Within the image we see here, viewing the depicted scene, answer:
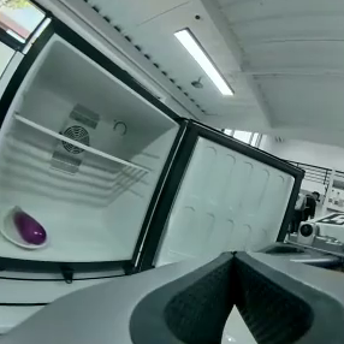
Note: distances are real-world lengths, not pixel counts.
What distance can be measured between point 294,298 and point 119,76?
46.8cm

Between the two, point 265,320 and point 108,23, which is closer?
point 265,320

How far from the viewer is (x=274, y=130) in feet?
10.84

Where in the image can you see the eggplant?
(26,227)

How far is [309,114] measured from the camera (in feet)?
8.10

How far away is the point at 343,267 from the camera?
12.9 cm

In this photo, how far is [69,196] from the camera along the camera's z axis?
23.56 inches

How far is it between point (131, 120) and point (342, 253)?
62.1 centimetres

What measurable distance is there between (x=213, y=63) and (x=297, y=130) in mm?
2220

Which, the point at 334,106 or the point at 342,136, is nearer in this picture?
the point at 334,106

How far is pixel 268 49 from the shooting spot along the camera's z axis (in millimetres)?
1760

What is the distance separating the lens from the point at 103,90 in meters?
0.45

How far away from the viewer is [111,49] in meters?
2.95

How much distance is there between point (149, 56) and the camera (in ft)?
10.35

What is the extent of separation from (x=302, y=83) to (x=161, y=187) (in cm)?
262.9

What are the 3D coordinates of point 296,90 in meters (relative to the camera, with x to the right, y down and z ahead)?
(1.800, -1.255, 2.143)

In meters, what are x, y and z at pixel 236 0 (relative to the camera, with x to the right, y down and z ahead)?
(0.525, -1.778, 1.359)

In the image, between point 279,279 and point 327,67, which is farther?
point 327,67
